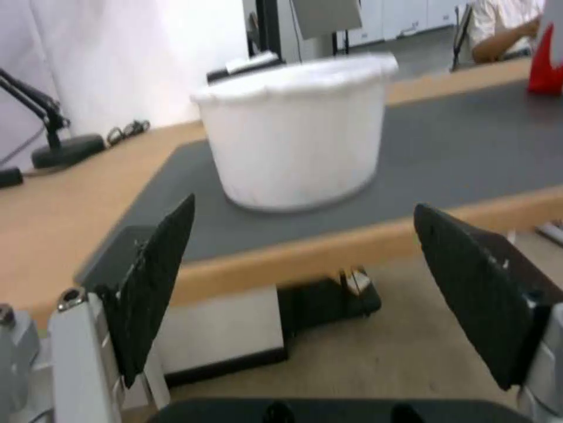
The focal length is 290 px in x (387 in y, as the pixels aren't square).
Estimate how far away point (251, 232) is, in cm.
28.1
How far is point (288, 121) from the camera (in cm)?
25.3
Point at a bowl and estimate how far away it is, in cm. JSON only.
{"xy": [297, 138], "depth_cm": 26.0}
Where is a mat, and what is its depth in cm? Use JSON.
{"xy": [457, 147], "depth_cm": 37.7}
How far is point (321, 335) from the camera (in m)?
1.259
